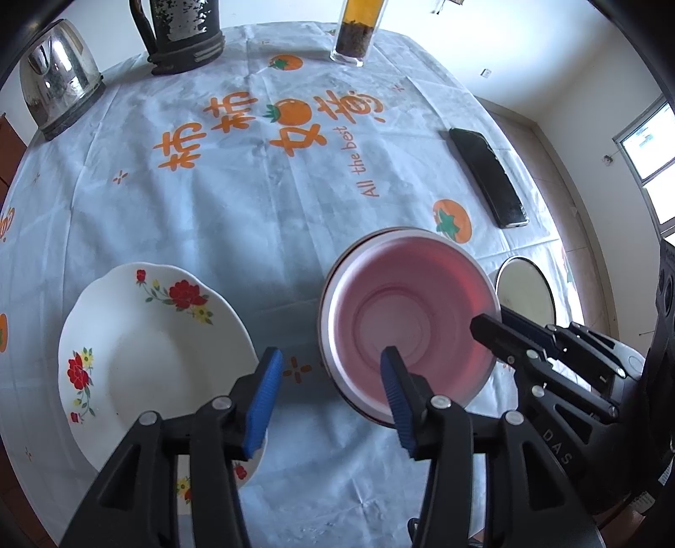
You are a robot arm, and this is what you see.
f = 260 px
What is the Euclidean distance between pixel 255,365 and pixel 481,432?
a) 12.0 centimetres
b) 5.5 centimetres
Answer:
a)
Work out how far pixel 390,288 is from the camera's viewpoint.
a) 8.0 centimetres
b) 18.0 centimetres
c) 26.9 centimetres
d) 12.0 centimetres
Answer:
b)
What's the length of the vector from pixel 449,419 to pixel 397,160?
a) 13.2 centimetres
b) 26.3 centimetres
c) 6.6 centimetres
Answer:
b)
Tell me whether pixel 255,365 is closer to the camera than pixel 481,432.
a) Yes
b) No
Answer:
b)
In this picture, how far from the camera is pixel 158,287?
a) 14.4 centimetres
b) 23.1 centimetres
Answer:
a)
